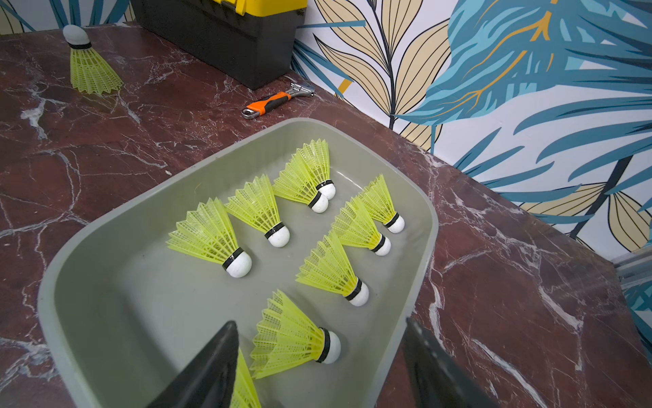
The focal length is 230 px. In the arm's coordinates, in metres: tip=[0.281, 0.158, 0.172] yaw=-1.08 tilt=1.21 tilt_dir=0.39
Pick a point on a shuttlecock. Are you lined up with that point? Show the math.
Shuttlecock: at (290, 342)
Where the gripper would land if it went straight down: (276, 381)
Error right in the image ≈ 0.003 m
Error up in the image ≈ 0.020 m
Image right, in the arm's axes = (cos(yaw), sin(yaw)) = (cos(-1.08), sin(-1.08)) = (0.471, -0.882)
Image up, in the arm's axes = (-sin(yaw), cos(yaw)) = (0.882, 0.471)
Move = error right · image right + error up · image up = 0.003 · (0.471, -0.882) + 0.020 · (0.882, 0.471) = (0.019, 0.007) m
New position = tip + move = (0.281, 0.158) + (0.019, 0.007) = (0.300, 0.165) m
Length of the move = √(0.019² + 0.007²) = 0.02025 m
Lined up (within 0.02 m)? 0.02025 ≥ 0.02, so no
